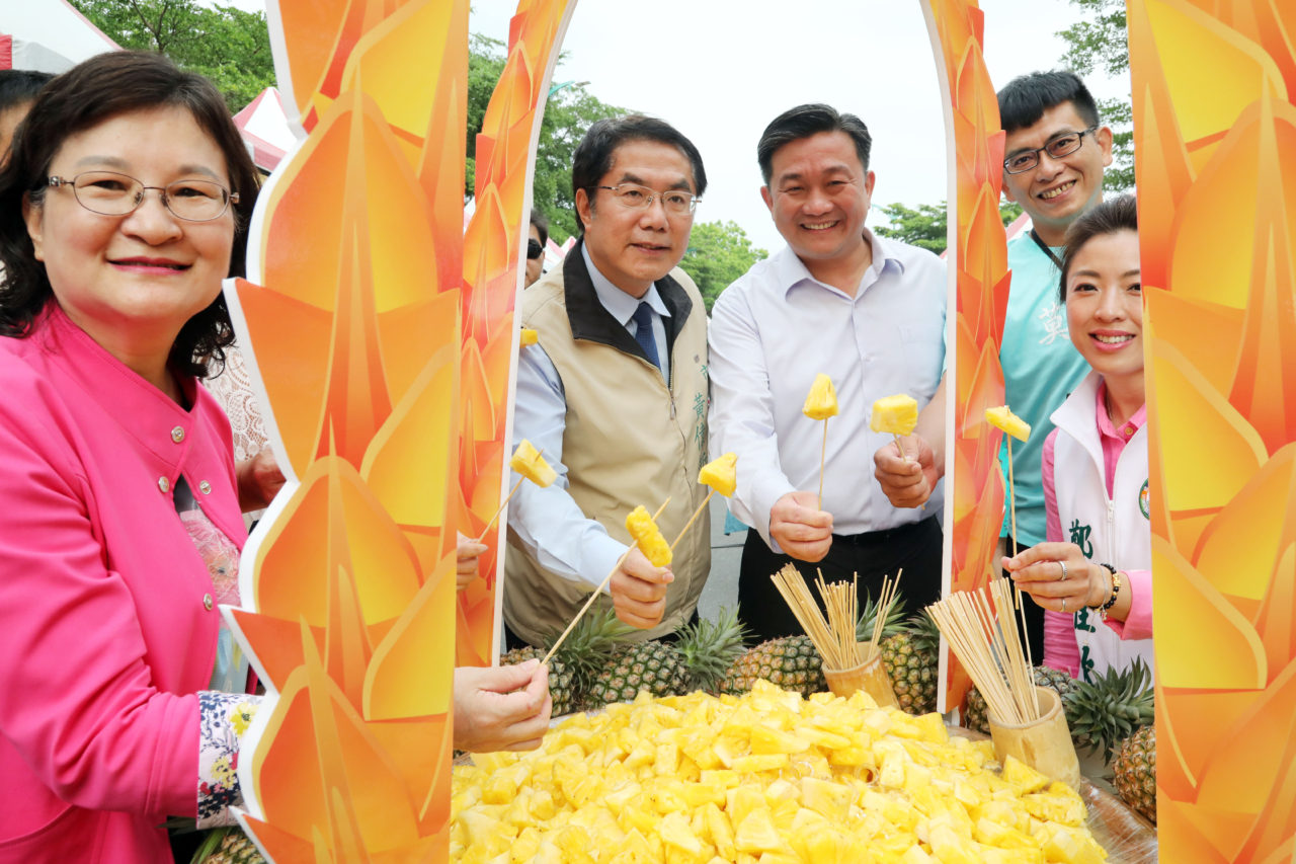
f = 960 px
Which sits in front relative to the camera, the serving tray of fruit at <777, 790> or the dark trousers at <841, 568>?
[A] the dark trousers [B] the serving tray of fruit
B
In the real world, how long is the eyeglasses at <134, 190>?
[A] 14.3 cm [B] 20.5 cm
A
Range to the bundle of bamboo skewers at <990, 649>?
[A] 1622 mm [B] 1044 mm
B
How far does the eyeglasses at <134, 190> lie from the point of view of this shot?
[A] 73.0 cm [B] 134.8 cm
A
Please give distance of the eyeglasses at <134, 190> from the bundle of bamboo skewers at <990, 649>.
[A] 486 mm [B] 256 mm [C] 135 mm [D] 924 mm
D
